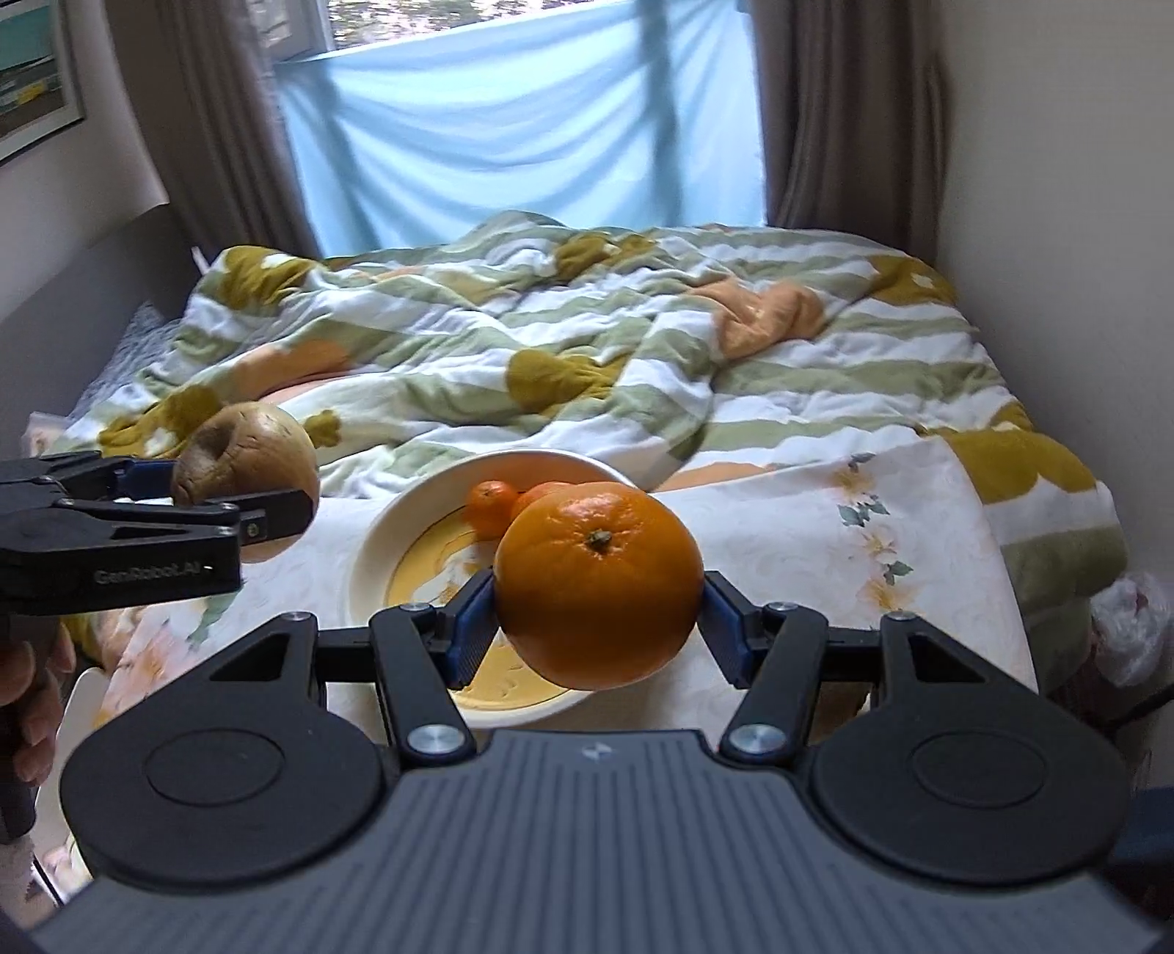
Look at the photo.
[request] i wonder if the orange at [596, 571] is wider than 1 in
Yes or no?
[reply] Yes.
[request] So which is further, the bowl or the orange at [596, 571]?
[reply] Comparing how far the bowl and the orange at [596, 571] are from the camera, the farther is the bowl.
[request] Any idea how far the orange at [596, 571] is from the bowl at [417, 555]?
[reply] Measured in 3D, the distance from the orange at [596, 571] to the bowl at [417, 555] is 10.5 in.
